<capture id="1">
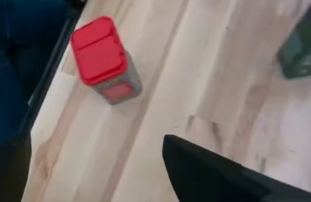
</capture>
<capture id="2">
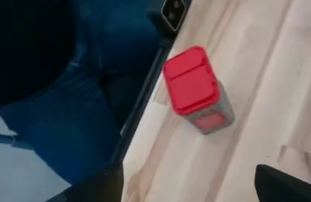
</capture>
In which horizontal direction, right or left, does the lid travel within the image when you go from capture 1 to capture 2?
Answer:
Right
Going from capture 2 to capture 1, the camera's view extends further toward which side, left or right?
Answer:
Right
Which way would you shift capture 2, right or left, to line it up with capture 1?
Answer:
Left
